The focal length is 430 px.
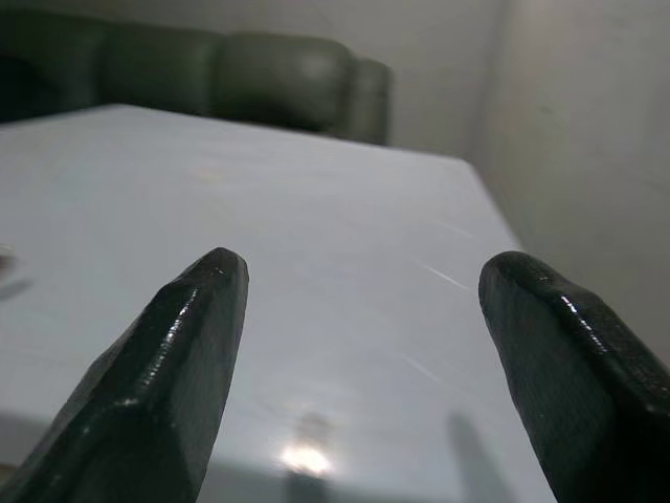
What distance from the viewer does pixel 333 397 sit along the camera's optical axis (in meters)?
0.22

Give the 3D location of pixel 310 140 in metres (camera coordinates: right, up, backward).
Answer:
(-0.047, 0.216, -0.858)

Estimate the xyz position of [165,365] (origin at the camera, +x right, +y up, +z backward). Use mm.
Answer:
(-23, -16, -59)

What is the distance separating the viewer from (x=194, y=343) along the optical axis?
6.5cm

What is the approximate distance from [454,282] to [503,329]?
0.910 feet

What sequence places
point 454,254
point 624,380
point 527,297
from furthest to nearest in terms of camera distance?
point 454,254, point 527,297, point 624,380

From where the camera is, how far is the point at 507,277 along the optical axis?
0.292 ft

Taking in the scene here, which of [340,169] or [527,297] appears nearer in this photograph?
[527,297]

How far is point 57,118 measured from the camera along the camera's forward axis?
0.88m

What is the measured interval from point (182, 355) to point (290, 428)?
0.16m

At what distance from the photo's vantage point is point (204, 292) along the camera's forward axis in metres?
0.07

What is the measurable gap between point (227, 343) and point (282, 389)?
0.15 m

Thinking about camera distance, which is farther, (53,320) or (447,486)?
(53,320)

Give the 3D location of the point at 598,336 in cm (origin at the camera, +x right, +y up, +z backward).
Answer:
(4.0, -1.3, -6.4)

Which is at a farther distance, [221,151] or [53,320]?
[221,151]

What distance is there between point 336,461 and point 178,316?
15.1 centimetres

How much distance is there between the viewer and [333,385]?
0.23 m

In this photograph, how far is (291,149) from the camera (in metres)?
0.84

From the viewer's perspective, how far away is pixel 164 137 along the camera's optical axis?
856 millimetres

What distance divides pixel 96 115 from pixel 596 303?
103.5 centimetres

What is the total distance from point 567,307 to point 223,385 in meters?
0.06

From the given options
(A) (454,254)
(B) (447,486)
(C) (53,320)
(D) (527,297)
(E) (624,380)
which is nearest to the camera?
(E) (624,380)

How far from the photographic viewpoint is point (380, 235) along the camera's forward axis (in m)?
0.44
